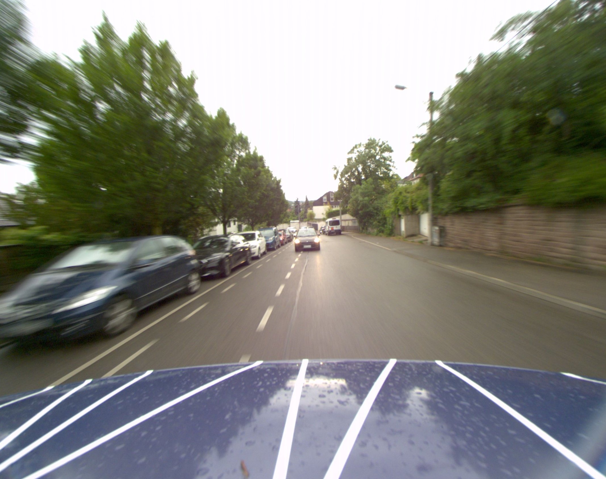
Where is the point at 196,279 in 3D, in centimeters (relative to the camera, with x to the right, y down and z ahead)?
(-287, 108, 712)

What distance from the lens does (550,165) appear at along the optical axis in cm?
777

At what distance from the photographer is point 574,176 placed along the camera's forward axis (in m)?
6.57

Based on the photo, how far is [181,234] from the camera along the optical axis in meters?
18.7

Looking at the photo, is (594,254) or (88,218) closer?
(594,254)

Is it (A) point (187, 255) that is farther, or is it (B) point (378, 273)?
(B) point (378, 273)

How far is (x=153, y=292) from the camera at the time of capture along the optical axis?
17.1 feet

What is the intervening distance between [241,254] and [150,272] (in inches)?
232

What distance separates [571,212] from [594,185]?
0.99 m

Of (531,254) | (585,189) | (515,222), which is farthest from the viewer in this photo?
(515,222)

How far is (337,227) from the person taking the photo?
126ft

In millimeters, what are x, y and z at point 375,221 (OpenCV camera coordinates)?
(8235, -2105, 29231)

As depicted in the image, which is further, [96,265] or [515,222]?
[515,222]

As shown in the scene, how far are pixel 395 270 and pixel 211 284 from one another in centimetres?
616

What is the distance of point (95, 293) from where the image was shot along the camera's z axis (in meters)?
4.09

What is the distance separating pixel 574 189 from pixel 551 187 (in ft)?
3.23

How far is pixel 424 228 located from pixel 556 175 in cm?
1321

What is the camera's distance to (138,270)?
15.6 ft

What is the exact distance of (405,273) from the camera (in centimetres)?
828

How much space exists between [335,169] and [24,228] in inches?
1306

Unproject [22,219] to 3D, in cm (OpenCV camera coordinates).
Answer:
(-1273, -91, 1195)

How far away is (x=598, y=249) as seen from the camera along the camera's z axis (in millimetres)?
6214

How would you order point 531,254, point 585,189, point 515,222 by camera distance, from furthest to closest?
1. point 515,222
2. point 531,254
3. point 585,189
